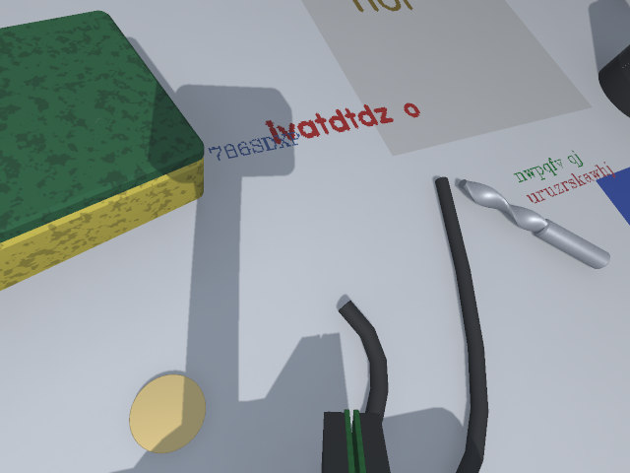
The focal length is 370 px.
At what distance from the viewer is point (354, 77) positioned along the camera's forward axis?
19.6 centimetres

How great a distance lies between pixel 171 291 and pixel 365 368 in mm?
73

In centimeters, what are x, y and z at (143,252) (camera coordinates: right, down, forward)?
(-6.0, 0.6, 12.8)

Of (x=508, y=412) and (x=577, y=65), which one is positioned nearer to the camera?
(x=508, y=412)

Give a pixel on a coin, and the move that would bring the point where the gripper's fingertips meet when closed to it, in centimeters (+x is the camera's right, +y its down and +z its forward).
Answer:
(167, 414), offset (-5.2, -0.1, 1.2)

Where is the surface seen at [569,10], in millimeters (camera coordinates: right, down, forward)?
(209, -186, 303)

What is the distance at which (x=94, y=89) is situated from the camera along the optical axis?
0.375ft

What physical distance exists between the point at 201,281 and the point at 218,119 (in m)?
0.07

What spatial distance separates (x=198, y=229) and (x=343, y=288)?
0.06 metres

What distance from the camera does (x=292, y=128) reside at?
17.0 cm

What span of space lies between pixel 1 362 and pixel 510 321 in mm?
181

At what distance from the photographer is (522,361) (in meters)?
0.15

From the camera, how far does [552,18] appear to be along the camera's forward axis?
289 mm

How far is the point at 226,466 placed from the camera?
0.11m

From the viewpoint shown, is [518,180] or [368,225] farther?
[518,180]

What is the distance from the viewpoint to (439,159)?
0.616ft

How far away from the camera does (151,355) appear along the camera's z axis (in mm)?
116

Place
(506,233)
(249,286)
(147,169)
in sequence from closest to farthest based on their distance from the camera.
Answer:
1. (147,169)
2. (249,286)
3. (506,233)
